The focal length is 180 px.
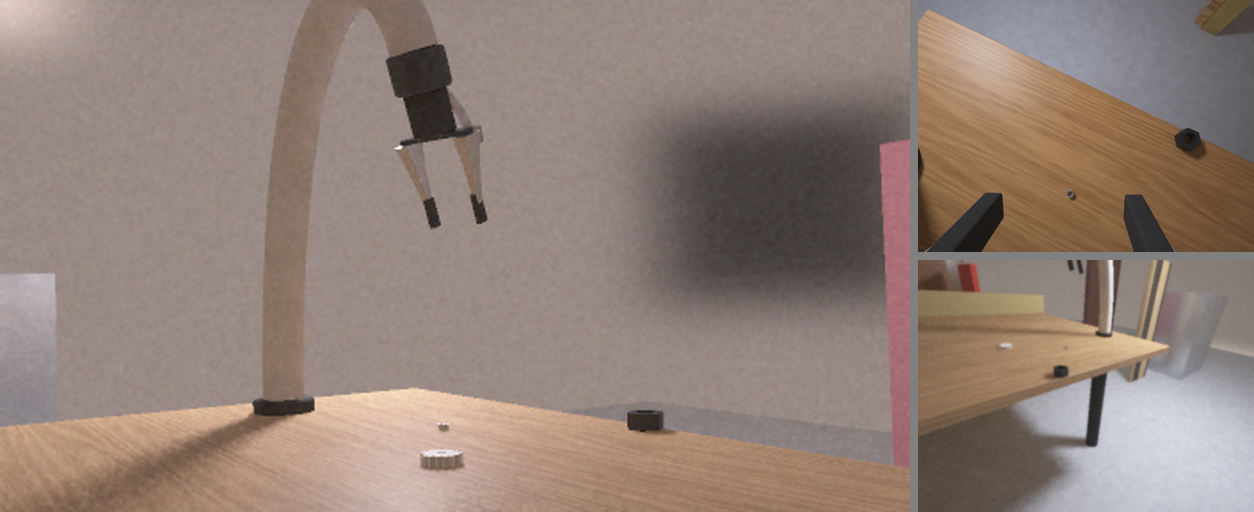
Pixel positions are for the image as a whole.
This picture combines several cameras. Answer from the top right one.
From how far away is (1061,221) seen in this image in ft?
1.09

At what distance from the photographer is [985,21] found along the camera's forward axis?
4.092ft

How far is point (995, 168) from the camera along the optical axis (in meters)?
0.34

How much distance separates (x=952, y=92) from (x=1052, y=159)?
0.24 meters

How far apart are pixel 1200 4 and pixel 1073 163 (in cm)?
162.4

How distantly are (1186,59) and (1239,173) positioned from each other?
1.12 meters

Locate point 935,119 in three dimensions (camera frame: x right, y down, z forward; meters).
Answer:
(-0.290, -0.012, 0.356)

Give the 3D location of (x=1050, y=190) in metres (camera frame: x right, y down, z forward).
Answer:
(-0.066, 0.119, 0.341)

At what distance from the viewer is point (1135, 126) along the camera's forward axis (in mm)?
370

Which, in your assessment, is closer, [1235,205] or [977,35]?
[1235,205]

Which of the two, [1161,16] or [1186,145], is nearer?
[1186,145]

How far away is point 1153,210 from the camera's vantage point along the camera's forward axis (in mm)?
342

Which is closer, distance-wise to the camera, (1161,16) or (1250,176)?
(1250,176)

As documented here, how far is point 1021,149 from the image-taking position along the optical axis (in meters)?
0.35

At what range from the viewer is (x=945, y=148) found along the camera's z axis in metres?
0.35

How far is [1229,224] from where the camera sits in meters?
0.34

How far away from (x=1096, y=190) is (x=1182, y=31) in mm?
1397

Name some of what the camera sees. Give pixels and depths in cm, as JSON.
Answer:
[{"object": "nut", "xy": [1067, 195], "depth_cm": 33.4}]
